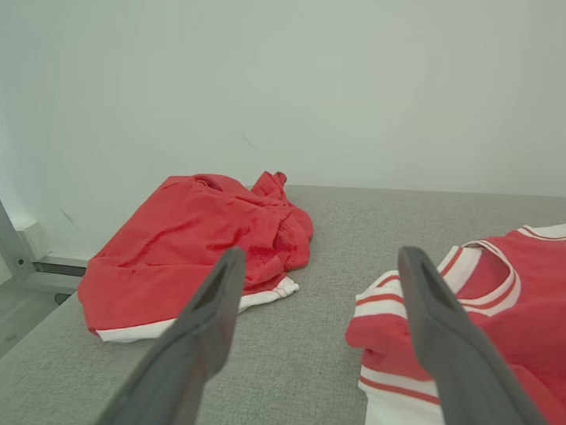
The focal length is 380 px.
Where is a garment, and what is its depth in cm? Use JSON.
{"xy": [200, 217], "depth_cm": 34.8}
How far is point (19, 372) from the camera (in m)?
0.277
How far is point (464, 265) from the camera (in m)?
0.296
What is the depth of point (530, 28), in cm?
51.7
